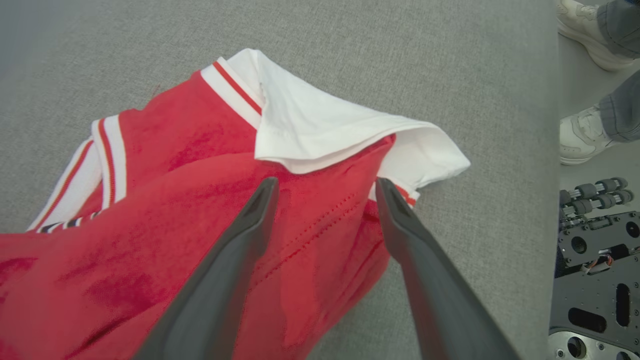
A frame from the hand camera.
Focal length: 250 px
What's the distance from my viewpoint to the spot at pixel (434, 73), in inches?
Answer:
7.1 in
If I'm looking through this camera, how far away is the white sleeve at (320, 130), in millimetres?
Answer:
131 mm
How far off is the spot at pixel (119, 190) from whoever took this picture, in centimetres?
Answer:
13.1 cm
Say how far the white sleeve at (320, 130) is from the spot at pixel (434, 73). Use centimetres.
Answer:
11.1 cm
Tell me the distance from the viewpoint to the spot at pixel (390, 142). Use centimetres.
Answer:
13.2 cm
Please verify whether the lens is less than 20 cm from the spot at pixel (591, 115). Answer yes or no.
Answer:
no
